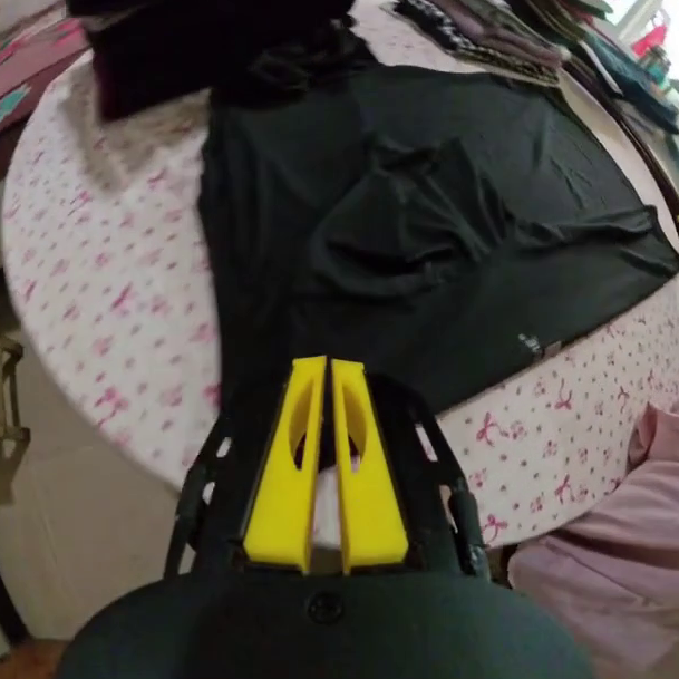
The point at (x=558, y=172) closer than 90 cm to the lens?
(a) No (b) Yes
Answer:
b
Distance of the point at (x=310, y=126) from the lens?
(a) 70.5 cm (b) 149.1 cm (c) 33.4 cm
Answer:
c
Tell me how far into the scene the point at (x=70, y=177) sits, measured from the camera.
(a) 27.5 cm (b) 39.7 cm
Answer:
a
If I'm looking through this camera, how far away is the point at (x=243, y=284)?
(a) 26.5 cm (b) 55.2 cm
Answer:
a
